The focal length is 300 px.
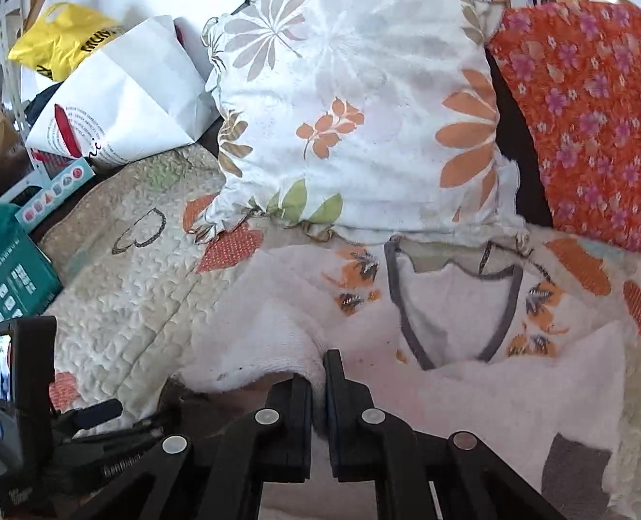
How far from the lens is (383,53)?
25.4 cm

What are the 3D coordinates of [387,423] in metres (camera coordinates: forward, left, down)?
(0.072, -0.019, 0.045)

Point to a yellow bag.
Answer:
(65,39)

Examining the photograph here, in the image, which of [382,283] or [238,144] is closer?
[382,283]

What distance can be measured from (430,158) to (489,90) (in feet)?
0.355

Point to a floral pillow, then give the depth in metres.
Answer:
(366, 107), 0.290 metres

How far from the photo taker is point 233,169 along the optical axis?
402 mm

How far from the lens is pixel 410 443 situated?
0.209 ft

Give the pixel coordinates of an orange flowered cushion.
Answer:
(608, 131)

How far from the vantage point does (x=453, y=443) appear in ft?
0.202

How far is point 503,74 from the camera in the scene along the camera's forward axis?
0.255m

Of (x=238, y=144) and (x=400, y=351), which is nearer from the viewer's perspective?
(x=400, y=351)

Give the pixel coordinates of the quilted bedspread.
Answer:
[133,286]

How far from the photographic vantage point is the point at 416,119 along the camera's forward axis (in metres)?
0.269

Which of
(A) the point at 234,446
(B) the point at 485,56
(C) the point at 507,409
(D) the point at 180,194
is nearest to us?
(A) the point at 234,446

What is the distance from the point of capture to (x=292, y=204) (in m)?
0.365

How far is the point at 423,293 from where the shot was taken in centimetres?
25.8

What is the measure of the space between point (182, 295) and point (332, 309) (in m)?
0.189

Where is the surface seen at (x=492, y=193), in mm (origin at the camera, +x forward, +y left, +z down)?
(294, -197, -79)

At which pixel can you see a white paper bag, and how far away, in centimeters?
(123,97), 43.6 centimeters

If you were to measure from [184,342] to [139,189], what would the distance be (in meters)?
0.414

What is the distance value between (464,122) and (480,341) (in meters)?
0.212
